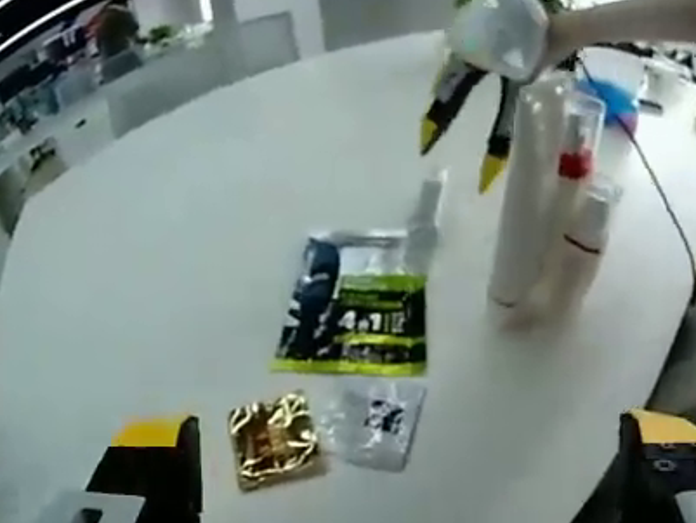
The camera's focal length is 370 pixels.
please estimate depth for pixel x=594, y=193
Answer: Its depth is about 18.3 centimeters.
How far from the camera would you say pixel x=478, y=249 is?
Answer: It's about 33.1 centimeters away.
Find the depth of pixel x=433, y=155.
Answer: 46.8 centimeters from the camera.
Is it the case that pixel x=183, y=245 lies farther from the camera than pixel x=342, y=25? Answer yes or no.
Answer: No
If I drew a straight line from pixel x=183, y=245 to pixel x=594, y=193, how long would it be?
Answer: It comes to 41.6 centimeters.
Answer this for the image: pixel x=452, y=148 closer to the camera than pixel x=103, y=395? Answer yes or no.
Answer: No
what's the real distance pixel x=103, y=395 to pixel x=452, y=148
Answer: roughly 51.2 centimeters
